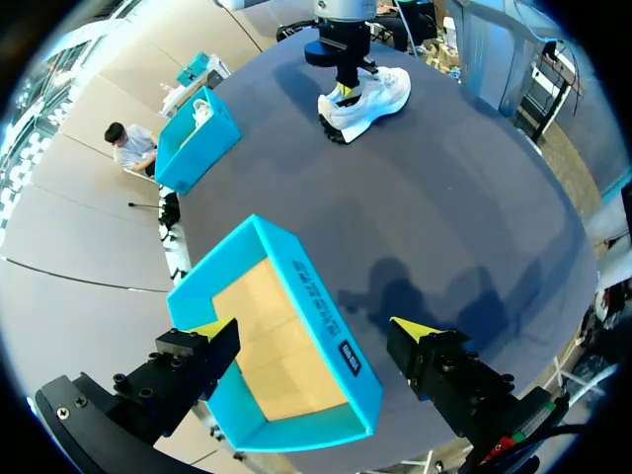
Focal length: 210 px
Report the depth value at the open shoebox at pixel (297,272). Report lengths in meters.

It's roughly 0.324 m from the lens.

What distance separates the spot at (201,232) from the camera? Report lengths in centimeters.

Estimated at 56.3 cm.

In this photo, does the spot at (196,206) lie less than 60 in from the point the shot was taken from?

Yes.

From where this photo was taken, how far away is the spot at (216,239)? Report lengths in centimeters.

53.1 cm, roughly.

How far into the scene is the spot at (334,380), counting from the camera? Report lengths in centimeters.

Approximately 34.0 cm.

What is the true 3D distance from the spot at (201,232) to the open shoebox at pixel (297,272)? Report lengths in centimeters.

Somewhere around 39.9 cm.

